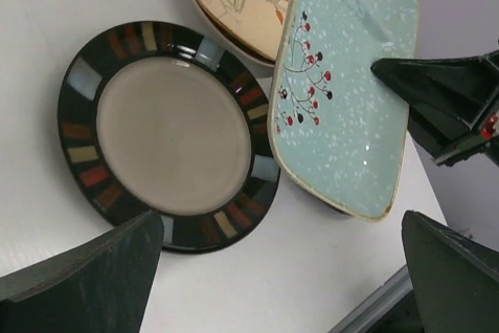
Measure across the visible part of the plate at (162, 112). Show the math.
Real size ≈ 21.8 cm
Edges: (147, 21), (185, 251)
Apparent size = √((185 − 147)² + (251 − 21)²) = 233 px
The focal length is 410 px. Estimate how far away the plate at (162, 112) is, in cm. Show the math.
Depth = focal length × real size ÷ apparent size = 410 × 21.8 ÷ 233 = 38.4 cm
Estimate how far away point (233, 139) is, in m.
0.434
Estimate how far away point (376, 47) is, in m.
0.300
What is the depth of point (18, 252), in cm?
30.5
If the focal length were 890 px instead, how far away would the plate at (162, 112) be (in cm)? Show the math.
Depth = focal length × real size ÷ apparent size = 890 × 21.8 ÷ 233 = 83.3 cm
